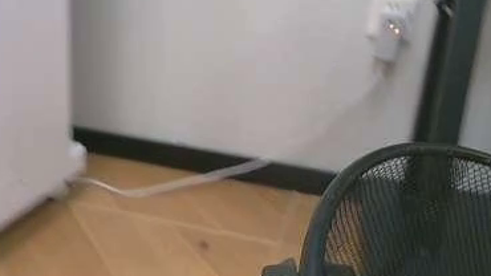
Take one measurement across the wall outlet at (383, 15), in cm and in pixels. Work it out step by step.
Physical size ≈ 8.7 cm
Edge pixels: (367, 13), (413, 19)
Apparent size = √((413 - 367)² + (19 - 13)²) = 46 px
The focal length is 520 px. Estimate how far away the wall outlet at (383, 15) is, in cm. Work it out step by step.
Distance = focal length × physical size / apparent size = 520 × 8.7 / 46 = 98.3 cm
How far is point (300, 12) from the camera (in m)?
1.021
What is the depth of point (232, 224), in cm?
97.5
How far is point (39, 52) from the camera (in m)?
0.782
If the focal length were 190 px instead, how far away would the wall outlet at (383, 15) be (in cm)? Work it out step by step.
Distance = focal length × physical size / apparent size = 190 × 8.7 / 46 = 35.9 cm
